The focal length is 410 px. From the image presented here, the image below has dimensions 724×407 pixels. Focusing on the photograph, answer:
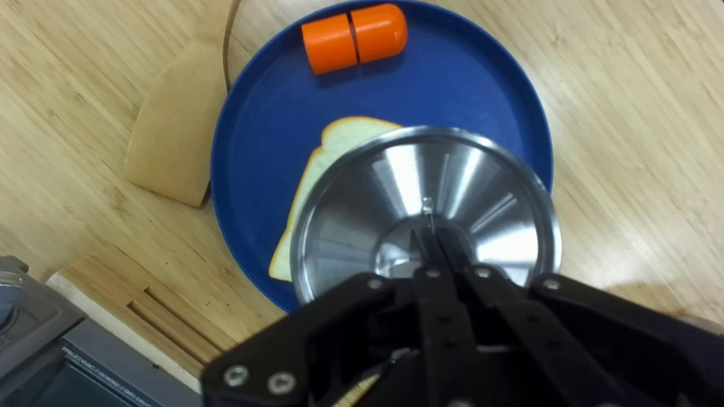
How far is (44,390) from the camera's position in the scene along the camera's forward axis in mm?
243

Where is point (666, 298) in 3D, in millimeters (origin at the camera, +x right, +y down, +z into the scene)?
(251, 76, 342)

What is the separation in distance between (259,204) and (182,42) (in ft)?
0.42

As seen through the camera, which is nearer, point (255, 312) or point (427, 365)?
point (427, 365)

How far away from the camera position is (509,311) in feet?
0.33

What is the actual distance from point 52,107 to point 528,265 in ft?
1.12

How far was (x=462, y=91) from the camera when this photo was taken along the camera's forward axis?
12.17 inches

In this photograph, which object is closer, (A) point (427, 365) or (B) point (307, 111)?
(A) point (427, 365)

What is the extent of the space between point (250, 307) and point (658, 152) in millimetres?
343

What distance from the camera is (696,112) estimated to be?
1.027 feet

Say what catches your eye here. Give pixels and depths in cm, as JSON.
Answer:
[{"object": "lid", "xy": [416, 181], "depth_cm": 17.5}, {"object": "blue plate", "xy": [452, 85], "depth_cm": 30.8}]

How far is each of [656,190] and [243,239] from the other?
12.79 inches

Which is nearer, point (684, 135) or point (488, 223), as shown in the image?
point (488, 223)

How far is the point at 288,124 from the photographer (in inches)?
12.18

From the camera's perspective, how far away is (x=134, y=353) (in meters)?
0.27

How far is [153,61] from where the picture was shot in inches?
11.85

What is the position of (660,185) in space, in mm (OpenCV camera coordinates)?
(233, -16, 324)

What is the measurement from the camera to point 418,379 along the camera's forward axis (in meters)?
0.09
